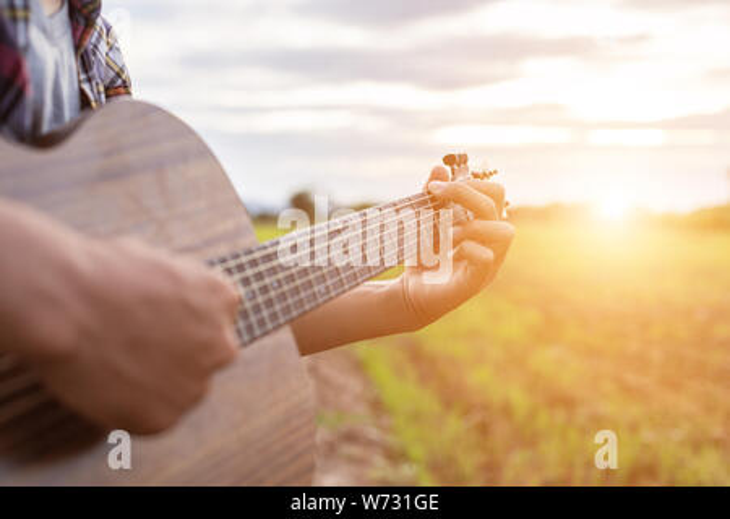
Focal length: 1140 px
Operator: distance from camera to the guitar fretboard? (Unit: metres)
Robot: 1.63 m
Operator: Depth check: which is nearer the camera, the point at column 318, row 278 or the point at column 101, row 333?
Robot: the point at column 101, row 333
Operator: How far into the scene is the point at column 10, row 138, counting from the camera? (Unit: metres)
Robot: 1.42 m
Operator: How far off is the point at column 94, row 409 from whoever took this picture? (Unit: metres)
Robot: 1.26 m
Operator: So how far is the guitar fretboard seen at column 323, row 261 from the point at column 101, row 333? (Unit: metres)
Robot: 0.46 m
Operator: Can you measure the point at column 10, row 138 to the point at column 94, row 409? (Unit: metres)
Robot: 0.38 m
